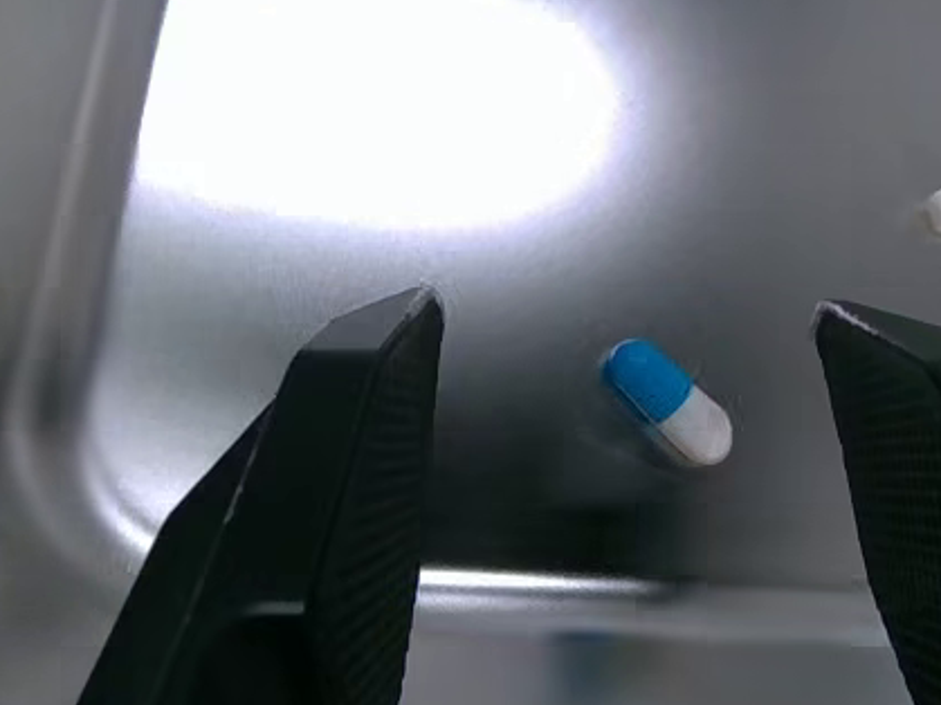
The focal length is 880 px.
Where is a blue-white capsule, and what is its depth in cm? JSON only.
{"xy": [641, 373], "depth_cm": 12.1}
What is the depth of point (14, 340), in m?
0.107
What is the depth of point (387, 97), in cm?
12.8
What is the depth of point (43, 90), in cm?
11.2
